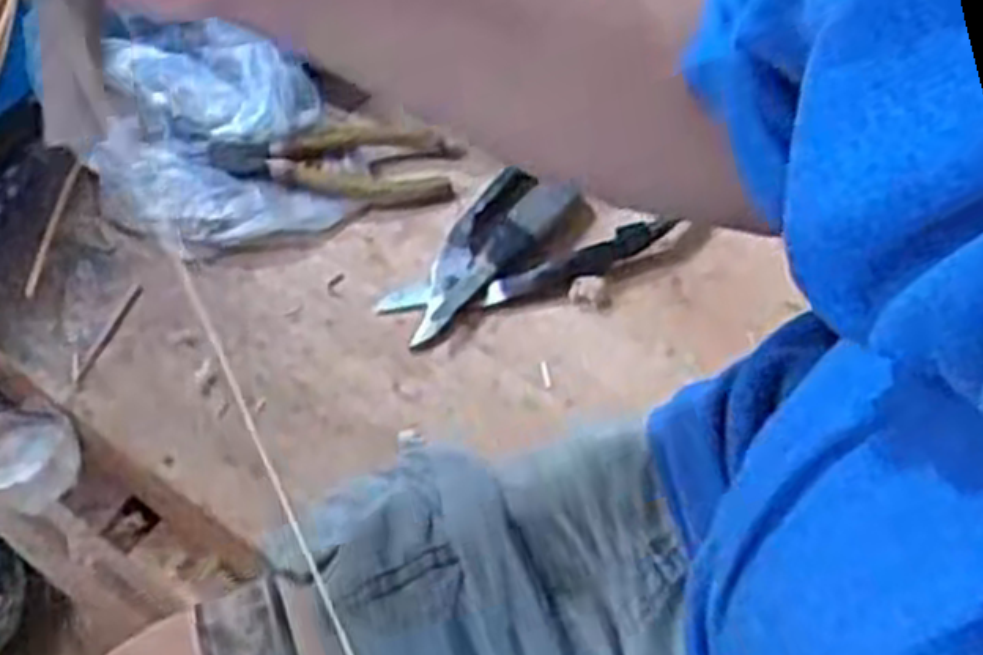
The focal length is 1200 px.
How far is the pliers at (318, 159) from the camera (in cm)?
74.7
